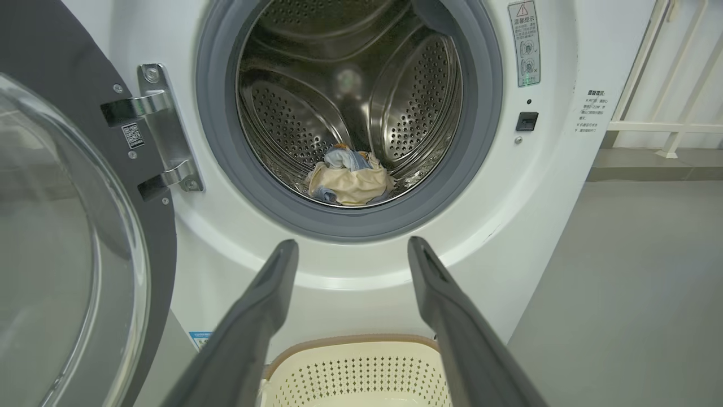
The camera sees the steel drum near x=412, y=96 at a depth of 54.4 centimetres.
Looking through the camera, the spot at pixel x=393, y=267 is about 39.8 centimetres away.
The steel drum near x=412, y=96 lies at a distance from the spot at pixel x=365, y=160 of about 19.8 centimetres.
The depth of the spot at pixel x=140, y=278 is 17.0 centimetres.
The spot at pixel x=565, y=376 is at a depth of 47.0 centimetres.
